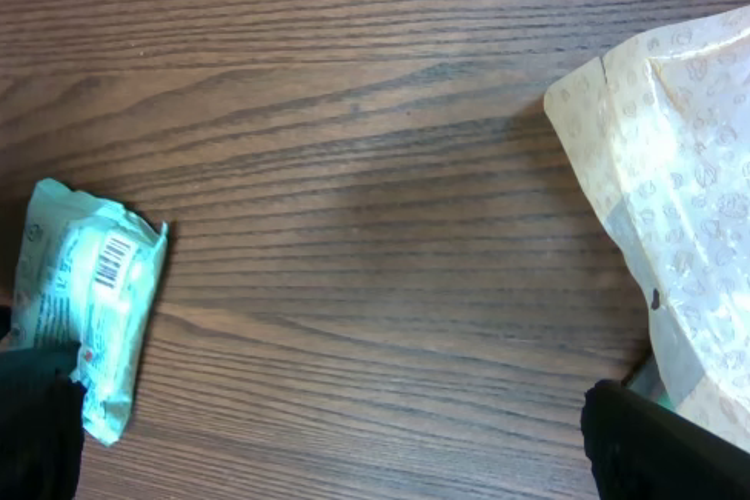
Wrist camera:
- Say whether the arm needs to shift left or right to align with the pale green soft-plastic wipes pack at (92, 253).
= left
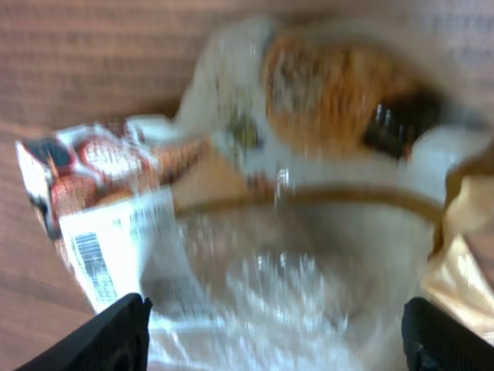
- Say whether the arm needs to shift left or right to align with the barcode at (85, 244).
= left
